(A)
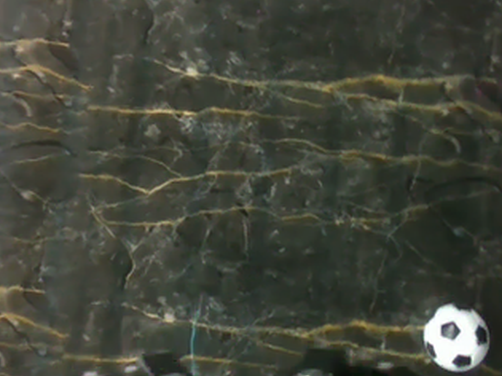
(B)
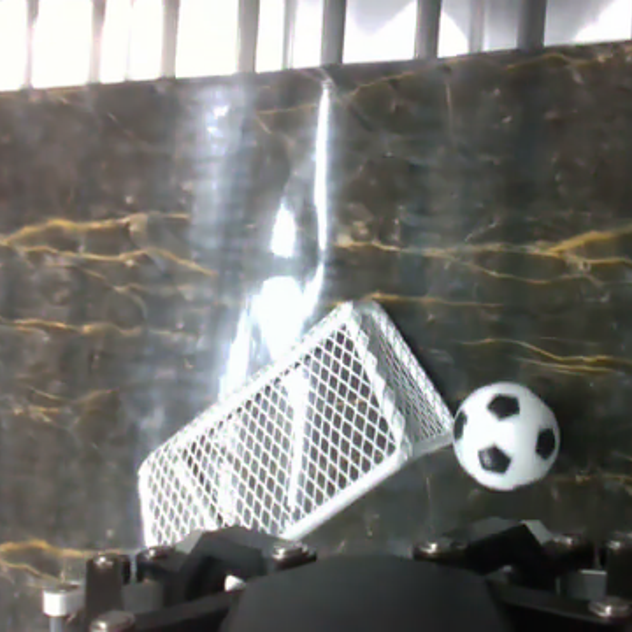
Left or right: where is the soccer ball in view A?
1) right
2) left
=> 1) right
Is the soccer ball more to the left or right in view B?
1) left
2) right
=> 2) right
